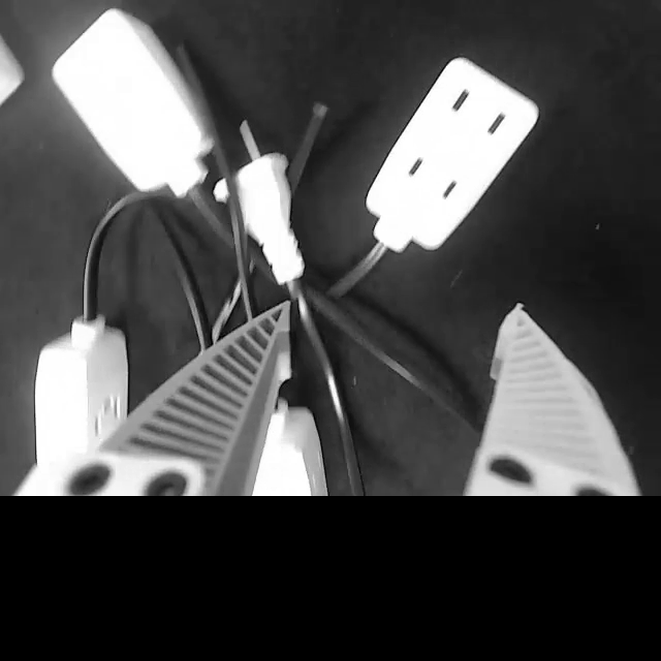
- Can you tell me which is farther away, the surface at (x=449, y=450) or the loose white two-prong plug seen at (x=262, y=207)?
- The surface at (x=449, y=450) is deeper.
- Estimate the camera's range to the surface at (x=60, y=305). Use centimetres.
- About 18.9 centimetres.
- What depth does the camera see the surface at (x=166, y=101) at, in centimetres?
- 14.8 centimetres.
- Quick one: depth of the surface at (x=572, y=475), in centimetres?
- Estimated at 7.0 centimetres.
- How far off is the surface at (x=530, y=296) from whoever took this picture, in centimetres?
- 15.9 centimetres from the camera.
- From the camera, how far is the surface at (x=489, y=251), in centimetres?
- Around 15.8 centimetres.
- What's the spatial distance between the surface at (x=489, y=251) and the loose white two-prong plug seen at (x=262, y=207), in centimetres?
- I'd say 7.7 centimetres.
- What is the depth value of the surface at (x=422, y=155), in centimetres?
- Close to 13.7 centimetres.
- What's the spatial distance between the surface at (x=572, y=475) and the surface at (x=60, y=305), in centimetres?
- Estimated: 18.5 centimetres.
